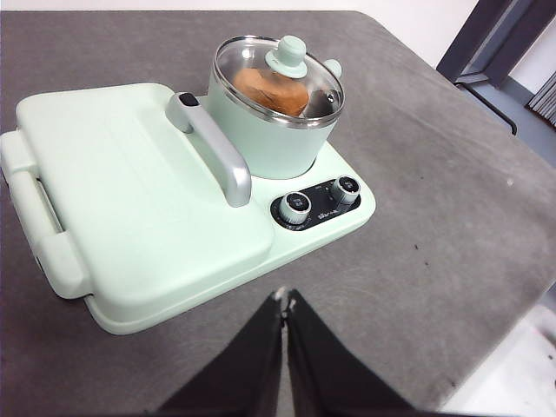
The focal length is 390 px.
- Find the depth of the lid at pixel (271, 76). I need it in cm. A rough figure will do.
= 45
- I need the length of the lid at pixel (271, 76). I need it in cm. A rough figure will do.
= 15
